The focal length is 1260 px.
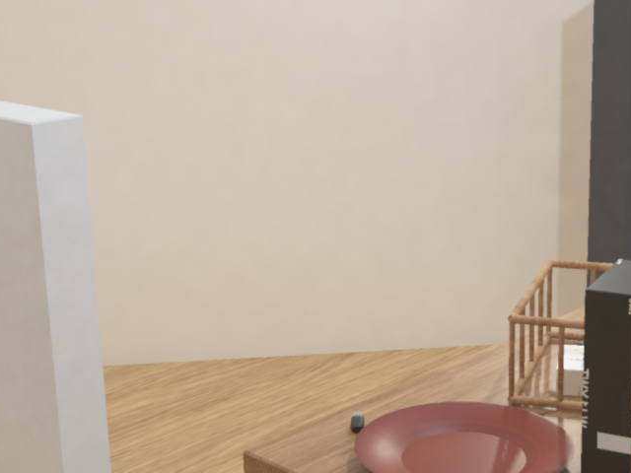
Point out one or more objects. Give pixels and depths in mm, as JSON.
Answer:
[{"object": "plug", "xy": [357, 423], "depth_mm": 1178}, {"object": "box", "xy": [623, 369], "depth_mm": 986}]

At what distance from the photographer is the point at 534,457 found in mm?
1100

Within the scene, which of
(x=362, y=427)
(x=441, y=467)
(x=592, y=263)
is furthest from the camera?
(x=592, y=263)

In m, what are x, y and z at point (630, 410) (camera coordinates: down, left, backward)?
(0.137, -0.249, -0.992)

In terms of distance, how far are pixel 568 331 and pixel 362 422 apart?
13.95 inches

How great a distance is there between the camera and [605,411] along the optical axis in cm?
100.3

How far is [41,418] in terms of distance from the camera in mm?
2768

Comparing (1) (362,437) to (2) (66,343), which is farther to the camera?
(2) (66,343)

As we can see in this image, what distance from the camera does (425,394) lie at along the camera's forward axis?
4.150 ft

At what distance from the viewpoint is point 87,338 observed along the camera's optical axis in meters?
2.733

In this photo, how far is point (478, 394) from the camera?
126.0 cm

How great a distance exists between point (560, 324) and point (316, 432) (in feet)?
0.824

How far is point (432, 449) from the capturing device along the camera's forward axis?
1130 mm

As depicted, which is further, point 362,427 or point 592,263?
point 592,263

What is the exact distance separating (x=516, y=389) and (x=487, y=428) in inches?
3.63

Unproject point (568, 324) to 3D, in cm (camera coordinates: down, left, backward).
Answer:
(8.3, -23.9, -118.7)

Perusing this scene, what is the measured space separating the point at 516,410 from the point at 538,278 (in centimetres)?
19.1

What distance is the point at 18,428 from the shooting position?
285.6 centimetres
